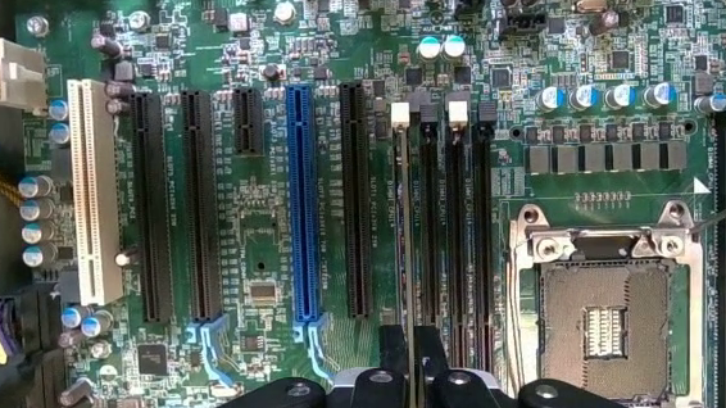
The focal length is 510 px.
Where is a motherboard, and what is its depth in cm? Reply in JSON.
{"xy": [291, 167], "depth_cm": 19.4}
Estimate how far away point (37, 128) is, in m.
0.204
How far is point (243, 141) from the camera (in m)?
0.194
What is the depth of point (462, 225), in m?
0.196
